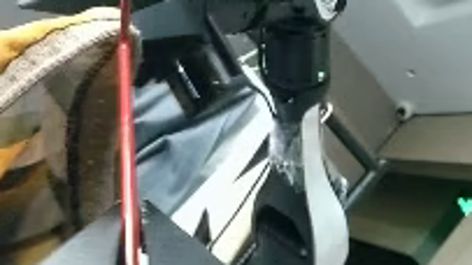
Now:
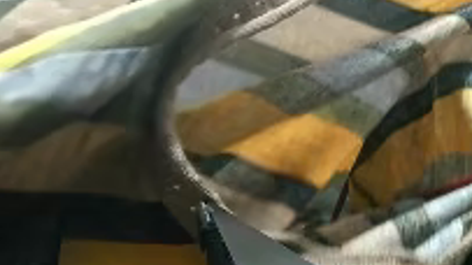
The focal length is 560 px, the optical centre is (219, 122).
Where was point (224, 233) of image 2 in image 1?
on the gripper
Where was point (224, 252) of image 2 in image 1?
on the gripper
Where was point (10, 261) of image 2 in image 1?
on the gripper
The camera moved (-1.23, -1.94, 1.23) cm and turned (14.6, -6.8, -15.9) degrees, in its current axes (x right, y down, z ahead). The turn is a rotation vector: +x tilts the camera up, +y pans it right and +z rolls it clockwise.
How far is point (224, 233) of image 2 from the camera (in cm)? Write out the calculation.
Same point in image 1: it moves with the camera, so can't triangulate
Depth by eye ≈ 13.7 cm
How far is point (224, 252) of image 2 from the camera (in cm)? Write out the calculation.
Same point in image 1: it moves with the camera, so can't triangulate
Depth by eye ≈ 13.2 cm
